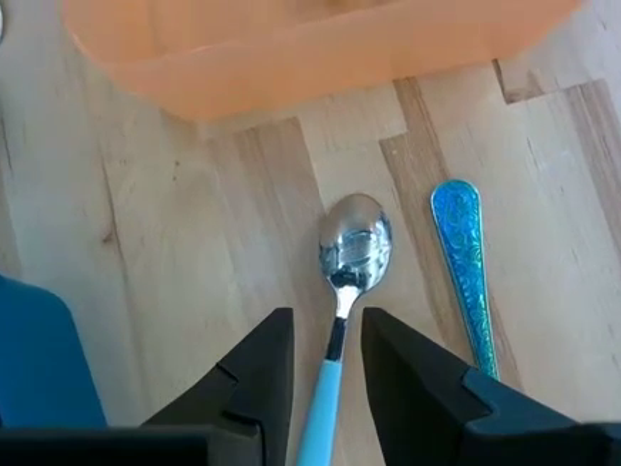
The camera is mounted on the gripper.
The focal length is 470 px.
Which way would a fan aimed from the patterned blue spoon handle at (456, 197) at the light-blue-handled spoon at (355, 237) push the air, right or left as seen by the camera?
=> left
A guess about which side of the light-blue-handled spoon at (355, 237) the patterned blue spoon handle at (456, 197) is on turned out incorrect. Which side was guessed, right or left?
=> left
